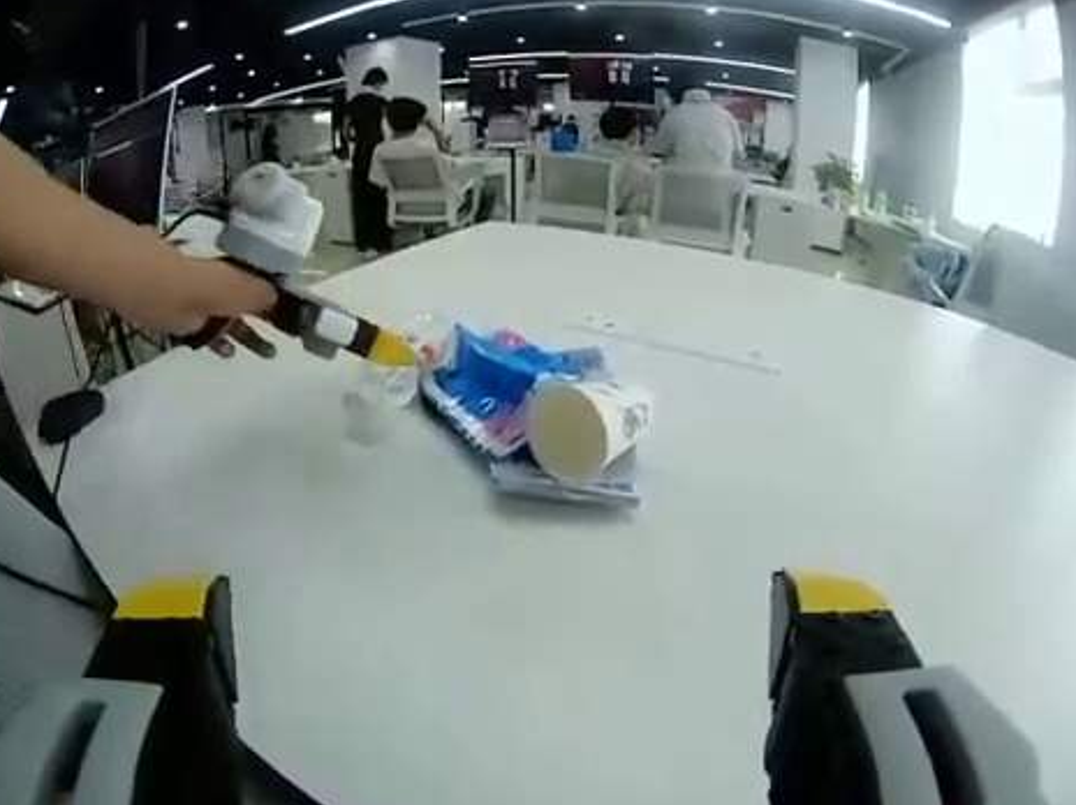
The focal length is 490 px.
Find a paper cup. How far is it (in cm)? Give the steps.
Pixel: (584, 422)
Edges: (588, 382), (588, 479)
Apparent size = 479 - 382 = 97 px
Actual size: about 6.6 cm
Distance from the camera = focal length * actual size / apparent size = 490 * 6.6 / 97 = 33.3 cm
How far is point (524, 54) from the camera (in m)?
5.22
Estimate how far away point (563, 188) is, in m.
2.58
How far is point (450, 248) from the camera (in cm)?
102.0
